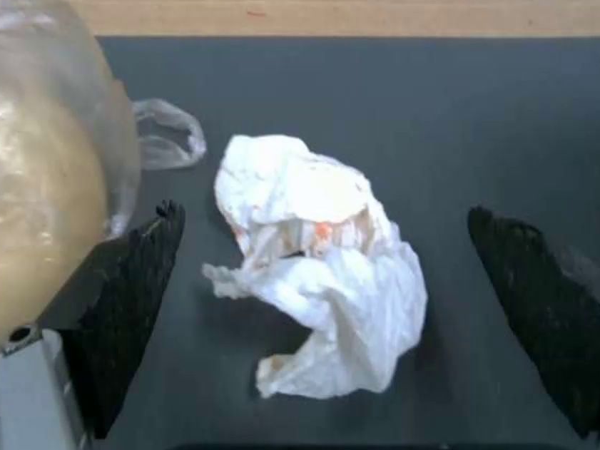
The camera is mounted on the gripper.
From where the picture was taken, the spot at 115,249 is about 92 millimeters away.
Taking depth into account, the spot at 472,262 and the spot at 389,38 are 115 millimeters apart.
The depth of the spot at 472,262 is 139 millimeters.
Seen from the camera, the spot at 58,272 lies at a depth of 110 millimeters.
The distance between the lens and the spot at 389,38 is 203 millimeters.
